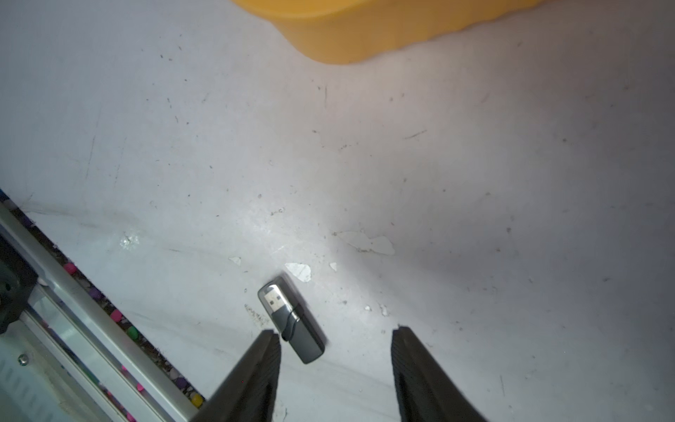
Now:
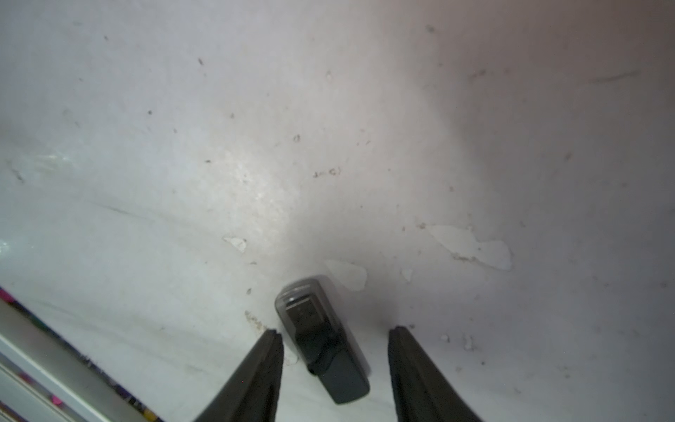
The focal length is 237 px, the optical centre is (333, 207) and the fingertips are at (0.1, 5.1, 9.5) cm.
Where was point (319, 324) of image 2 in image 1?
[284, 305]
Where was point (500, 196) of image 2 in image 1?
[374, 209]
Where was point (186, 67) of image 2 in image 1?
[204, 170]
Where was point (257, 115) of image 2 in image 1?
[239, 187]
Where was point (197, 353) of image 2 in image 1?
[219, 338]
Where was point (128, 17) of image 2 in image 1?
[172, 144]
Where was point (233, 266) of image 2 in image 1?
[235, 275]
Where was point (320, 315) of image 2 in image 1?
[283, 298]
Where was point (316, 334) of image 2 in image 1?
[282, 311]
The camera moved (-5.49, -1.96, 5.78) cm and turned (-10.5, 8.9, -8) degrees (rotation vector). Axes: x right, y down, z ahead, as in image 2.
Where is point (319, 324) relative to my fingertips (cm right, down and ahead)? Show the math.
Match in image 1: (284, 305)
Lens distortion: small
Corrected for the turn = (284, 305) rotated by (10.5, -8.9, 8) degrees = (238, 251)
Disparity in x = 238 - 319 = -81 px
Pixels from centre = 238 - 333 = -95 px
Depth = (focal length * move right - pixels from centre * move ahead) / disparity = (237 * (-5.49) - (-95) * 5.78) / (-81) = (-1301.13 - (-549.1)) / (-81) = -752.03 / (-81) = 9.3 cm
Right of the camera: about -0.5 cm
Down from the camera: about 4.3 cm
Offset = (right, down, depth) - fingertips = (-0.5, 4.3, 9.3) - (0.1, 5.1, 9.5) = (-0.6, -0.8, -0.2) cm
If I closed now, would that point be between the fingertips? yes
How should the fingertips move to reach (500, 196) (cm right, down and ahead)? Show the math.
Match in image 1: (374, 209)
Lens distortion: small
Corrected for the turn = (374, 209) rotated by (10.5, -8.9, 8) degrees = (339, 169)
Disparity in x = 339 - 500 = -161 px
Pixels from centre = 339 - 333 = 6 px
Depth = (focal length * move right - pixels from centre * move ahead) / disparity = (237 * (-5.49) - 6 * 5.78) / (-161) = (-1301.13 - 34.68) / (-161) = -1335.81 / (-161) = 8.3 cm
Right of the camera = (x - centre x) * depth / focal length = (500 - 333) * 8.3 / 237 = 5.8 cm
Down from the camera = (y - centre y) * depth / focal length = (196 - 207) * 8.3 / 237 = -0.4 cm
Offset = (right, down, depth) - fingertips = (5.8, -0.4, 8.3) - (0.1, 5.1, 9.5) = (5.7, -5.5, -1.2) cm
If I closed now, would that point be between the fingertips? no
